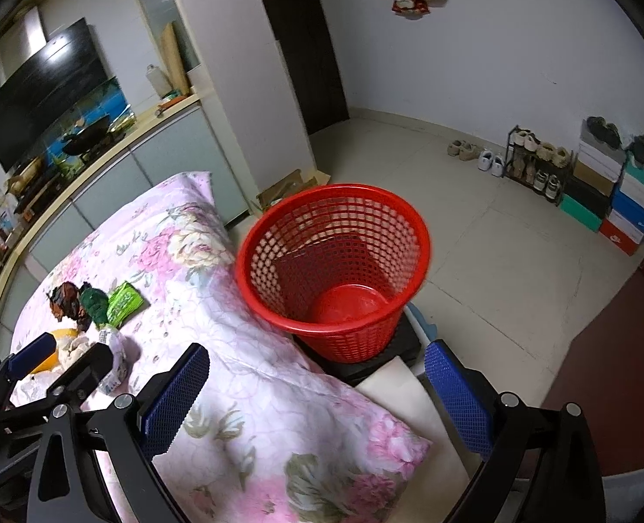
Question: Work out how far the spot at pixel (294, 452) is from the camera's viewpoint. In cm, please.
Answer: 14cm

Question: What's the distance to the spot at pixel (353, 125) from the camera position, in cm?
Answer: 209cm

Question: What's nearer the camera in this picture, the spot at pixel (99, 280) or the spot at pixel (419, 389)?
Answer: the spot at pixel (419, 389)

